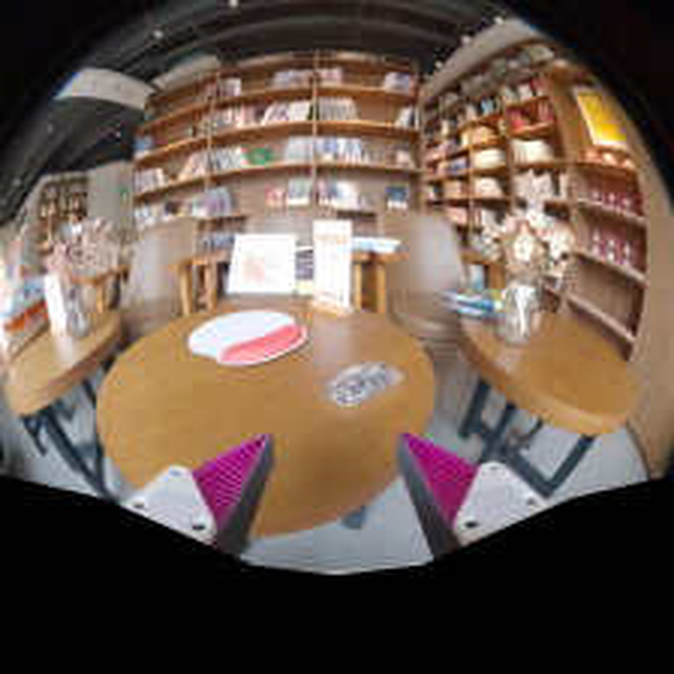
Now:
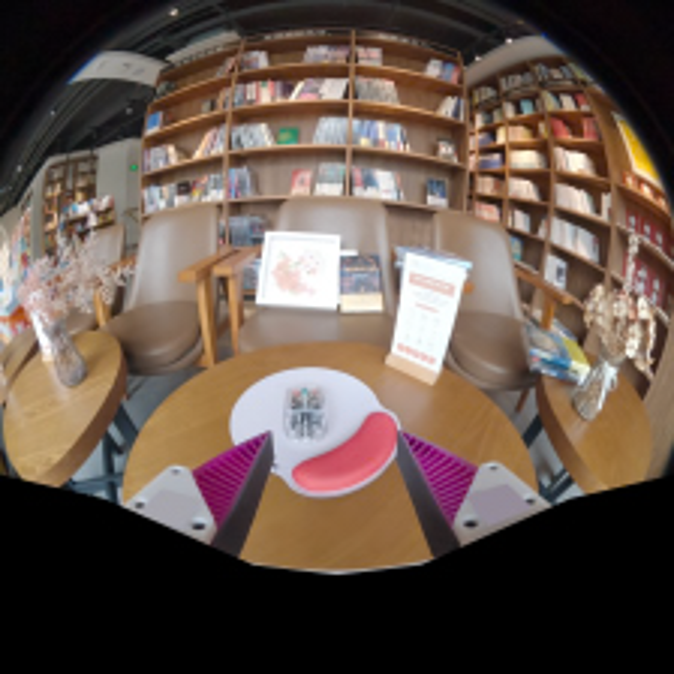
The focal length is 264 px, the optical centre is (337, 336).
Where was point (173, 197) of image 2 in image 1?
[161, 215]
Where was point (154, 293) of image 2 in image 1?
[146, 293]
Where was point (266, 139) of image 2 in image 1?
[242, 161]
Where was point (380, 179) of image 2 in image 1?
[343, 189]
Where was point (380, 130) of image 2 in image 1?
[341, 146]
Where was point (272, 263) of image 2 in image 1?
[241, 260]
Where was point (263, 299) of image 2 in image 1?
[233, 288]
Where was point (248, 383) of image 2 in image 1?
[207, 321]
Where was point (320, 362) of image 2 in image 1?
[262, 309]
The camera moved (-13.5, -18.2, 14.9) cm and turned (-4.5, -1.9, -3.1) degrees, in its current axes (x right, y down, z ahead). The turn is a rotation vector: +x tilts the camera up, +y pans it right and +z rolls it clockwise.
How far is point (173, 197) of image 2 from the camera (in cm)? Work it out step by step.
Same point in image 1: (161, 215)
Lens distortion: too large to triangulate
Depth by eye ≈ 164.3 cm
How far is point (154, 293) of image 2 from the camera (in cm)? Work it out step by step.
Same point in image 1: (146, 293)
Lens distortion: too large to triangulate
Depth by eye ≈ 99.5 cm
